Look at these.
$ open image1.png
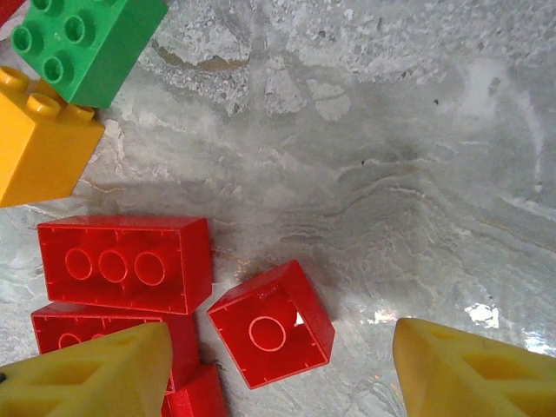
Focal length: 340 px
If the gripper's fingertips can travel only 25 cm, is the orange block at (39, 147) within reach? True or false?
True.

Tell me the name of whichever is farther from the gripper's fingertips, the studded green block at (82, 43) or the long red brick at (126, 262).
The studded green block.

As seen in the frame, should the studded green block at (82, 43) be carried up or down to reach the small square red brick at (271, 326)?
Down.

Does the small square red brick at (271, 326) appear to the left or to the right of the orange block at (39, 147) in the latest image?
Right.

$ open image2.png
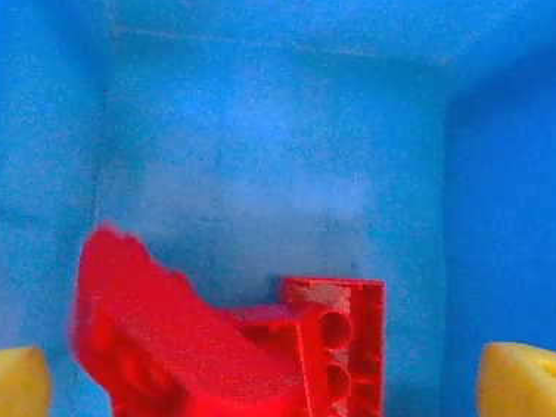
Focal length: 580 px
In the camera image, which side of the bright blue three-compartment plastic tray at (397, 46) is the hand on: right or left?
Left.

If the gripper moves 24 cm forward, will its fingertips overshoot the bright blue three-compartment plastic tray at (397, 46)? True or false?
True.

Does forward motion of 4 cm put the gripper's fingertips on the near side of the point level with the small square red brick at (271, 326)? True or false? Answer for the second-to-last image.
False.

